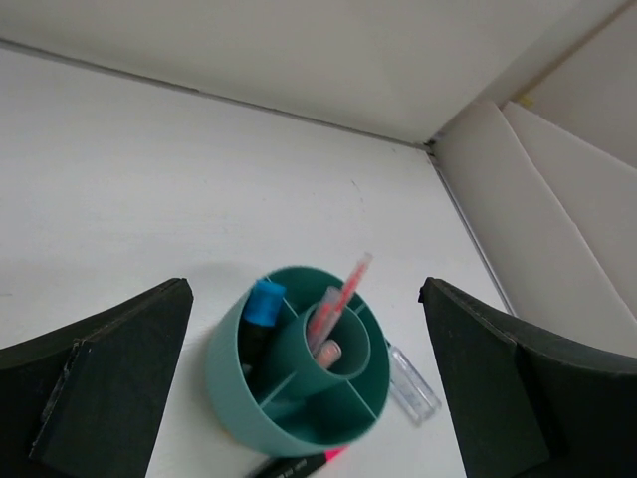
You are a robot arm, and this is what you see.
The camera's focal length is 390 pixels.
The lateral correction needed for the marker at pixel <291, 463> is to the left.
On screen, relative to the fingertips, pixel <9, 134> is higher.
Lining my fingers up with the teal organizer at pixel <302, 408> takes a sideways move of 0.5 inches left.
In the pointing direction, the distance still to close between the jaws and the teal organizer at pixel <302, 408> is 0.9 inches.
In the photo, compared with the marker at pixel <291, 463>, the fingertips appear higher.
